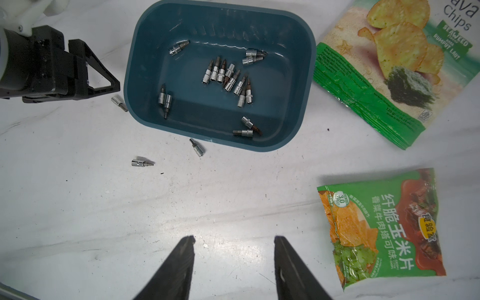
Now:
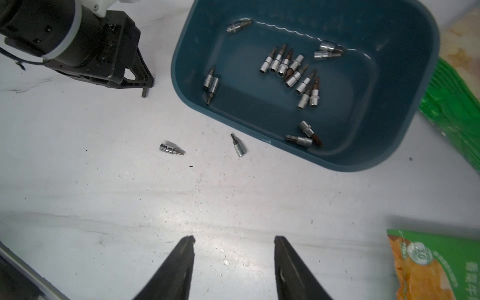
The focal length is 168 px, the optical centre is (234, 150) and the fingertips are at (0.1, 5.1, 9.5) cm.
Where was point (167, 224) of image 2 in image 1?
[151, 227]
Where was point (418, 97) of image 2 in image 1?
[309, 81]
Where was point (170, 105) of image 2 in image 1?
[134, 125]
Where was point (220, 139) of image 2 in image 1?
[182, 145]
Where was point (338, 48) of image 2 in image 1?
[260, 53]
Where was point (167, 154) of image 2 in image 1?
[139, 167]
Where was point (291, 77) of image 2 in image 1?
[228, 83]
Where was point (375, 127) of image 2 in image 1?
[293, 111]
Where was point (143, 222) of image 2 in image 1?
[130, 230]
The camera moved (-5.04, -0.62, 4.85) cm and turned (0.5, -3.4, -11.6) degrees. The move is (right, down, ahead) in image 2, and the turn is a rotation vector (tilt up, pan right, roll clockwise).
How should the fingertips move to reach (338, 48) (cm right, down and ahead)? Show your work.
Same point in image 1: (260, 53)
Lens distortion: small
Corrected for the turn = (260, 53) rotated by (-0.5, 3.4, 11.6) degrees = (289, 62)
Parallax in x = 289 - 338 = -49 px
Pixels from centre = 289 - 234 = 55 px
Depth = (focal length × move right - pixels from centre × move ahead) / parallax = (168 × (-5.04) - 55 × 4.85) / (-49) = (-846.72 - 266.75) / (-49) = -1113.47 / (-49) = 22.7 cm
Right of the camera ≈ 14.0 cm
Down from the camera ≈ -12.8 cm
Offset = (right, down, depth) - fingertips = (14.0, -12.8, 22.7) - (0.1, 5.1, 9.5) = (13.9, -17.9, 13.2) cm
Is that point where the fingertips would close? no
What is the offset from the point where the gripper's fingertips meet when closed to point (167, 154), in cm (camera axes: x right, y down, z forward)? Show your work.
Same point in image 1: (139, 167)
Lens distortion: small
Corrected for the turn = (139, 167) rotated by (-0.5, 3.4, 11.6) degrees = (150, 150)
Parallax in x = 150 - 167 = -17 px
Pixels from centre = 150 - 234 = -84 px
Depth = (focal length × move right - pixels from centre × move ahead) / parallax = (168 × (-5.04) - (-84) × 4.85) / (-17) = (-846.72 - (-407.4)) / (-17) = -439.32 / (-17) = 25.8 cm
Right of the camera = (x - centre x) × depth / focal length = (167 - 234) × 25.8 / 168 = -10.3 cm
Down from the camera = (y - centre y) × depth / focal length = (154 - 150) × 25.8 / 168 = 0.6 cm
Offset = (right, down, depth) - fingertips = (-10.3, 0.6, 25.8) - (0.1, 5.1, 9.5) = (-10.4, -4.5, 16.3) cm
Is that point where the fingertips would close? no
